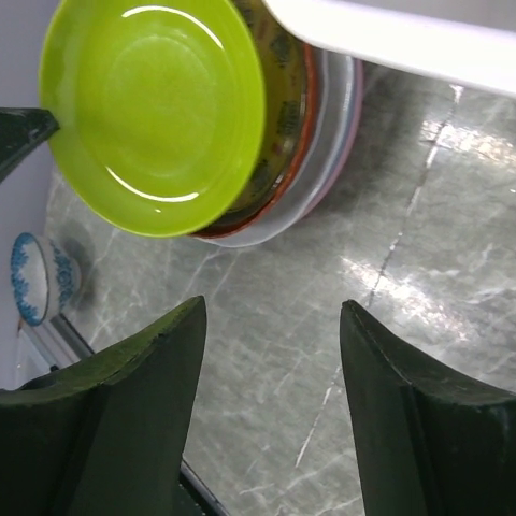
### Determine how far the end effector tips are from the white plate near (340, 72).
Around 14.8 cm to the white plate near (340, 72).

